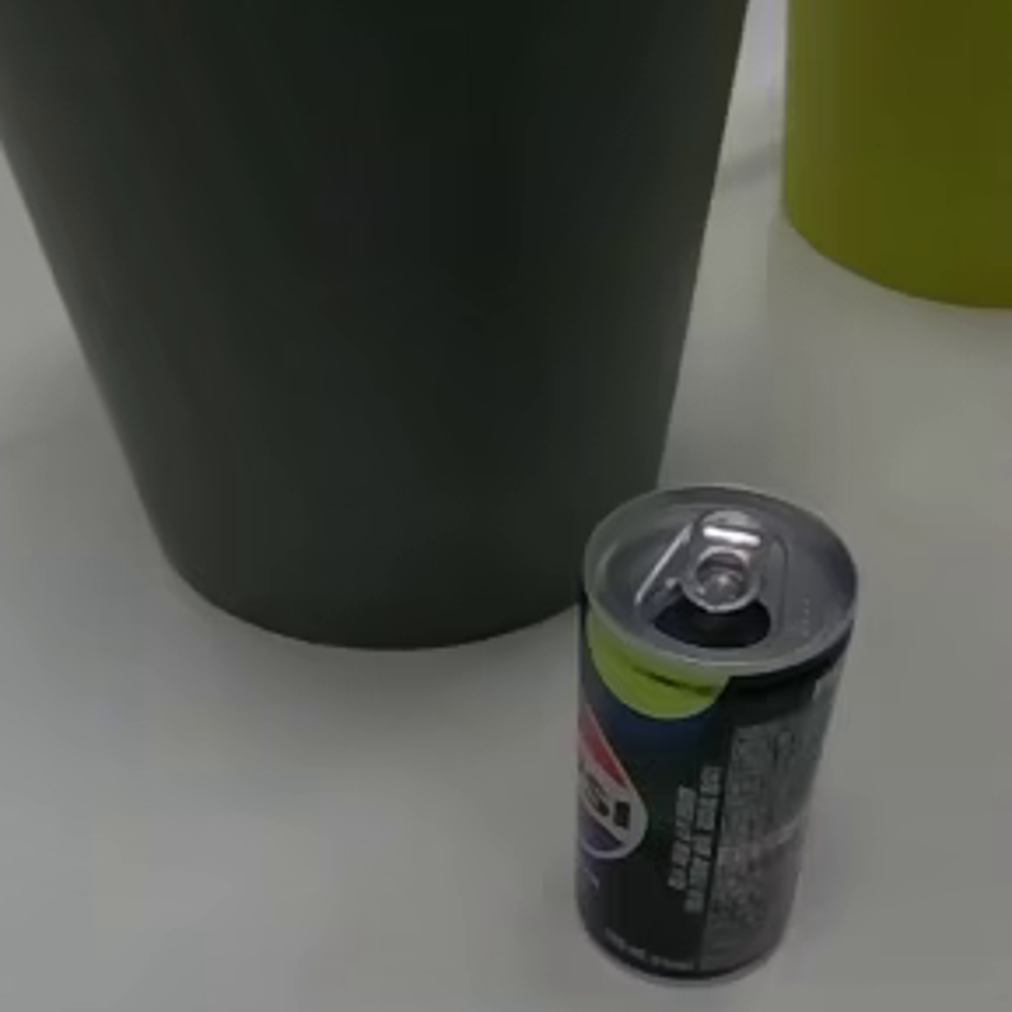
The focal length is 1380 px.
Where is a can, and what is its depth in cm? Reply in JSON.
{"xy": [712, 660], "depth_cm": 24.4}
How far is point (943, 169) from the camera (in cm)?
49.4
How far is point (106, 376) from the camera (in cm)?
33.5
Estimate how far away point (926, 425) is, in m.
0.475
